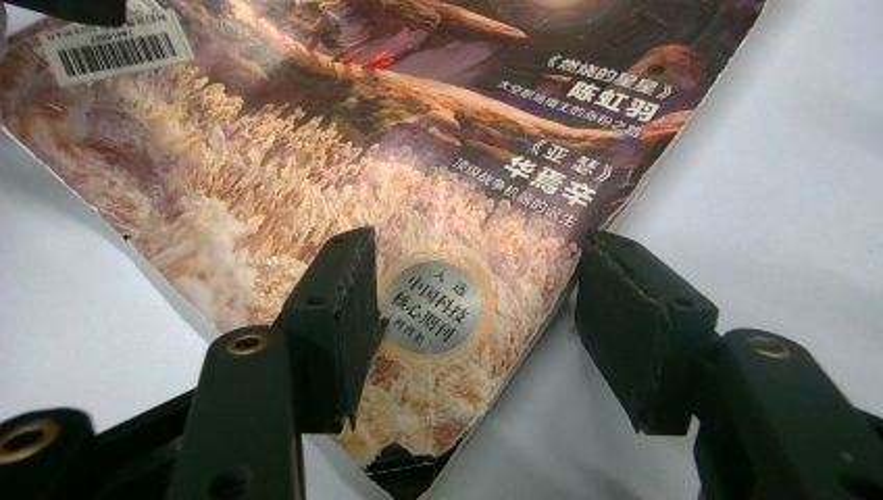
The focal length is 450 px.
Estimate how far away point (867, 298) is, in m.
0.102
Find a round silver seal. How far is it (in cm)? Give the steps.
Location: (430, 307)
Edges: (382, 307), (480, 307)
Span in pixels = 480 - 382 = 98 px
True span ≈ 2.0 cm
Depth = focal length × true span / span in pixels = 450 × 2.0 / 98 = 9.2 cm
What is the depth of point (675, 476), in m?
0.089
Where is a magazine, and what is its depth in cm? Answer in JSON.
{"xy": [255, 126], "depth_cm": 13.7}
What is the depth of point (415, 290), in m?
0.094
